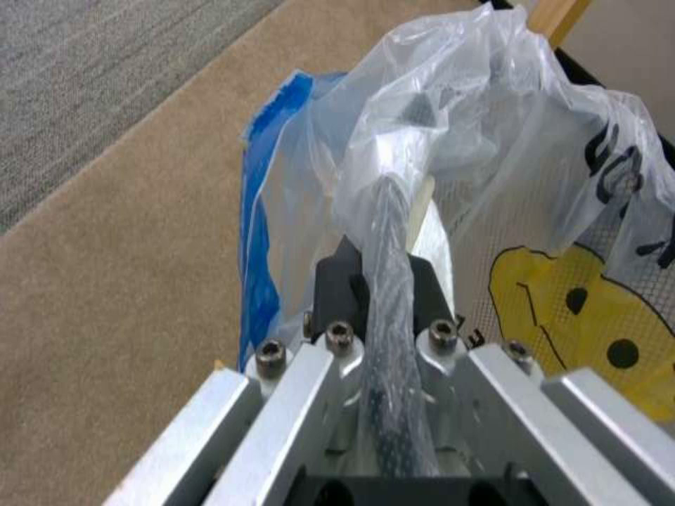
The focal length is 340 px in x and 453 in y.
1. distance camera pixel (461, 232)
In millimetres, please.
about 198 millimetres
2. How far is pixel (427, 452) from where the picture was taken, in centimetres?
about 8.8 centimetres
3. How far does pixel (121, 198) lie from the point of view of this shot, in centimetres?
about 47.2 centimetres
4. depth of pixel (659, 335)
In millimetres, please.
about 179 millimetres
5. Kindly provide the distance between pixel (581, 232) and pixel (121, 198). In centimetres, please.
about 52.4 centimetres
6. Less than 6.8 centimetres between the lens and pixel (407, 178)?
no
